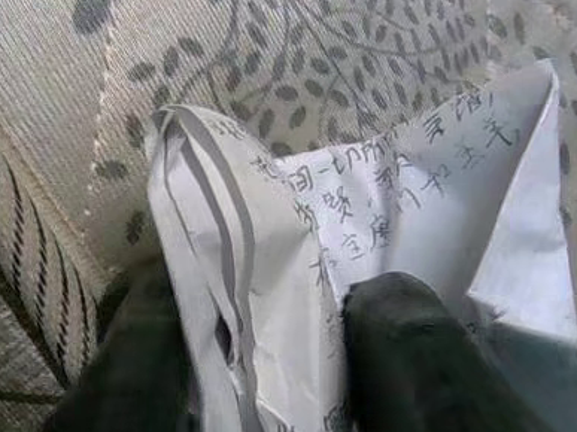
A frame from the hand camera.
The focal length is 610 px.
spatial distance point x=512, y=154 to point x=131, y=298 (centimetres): 6.8
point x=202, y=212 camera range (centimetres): 8.8
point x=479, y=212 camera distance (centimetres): 10.9
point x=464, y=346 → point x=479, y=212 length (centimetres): 3.8
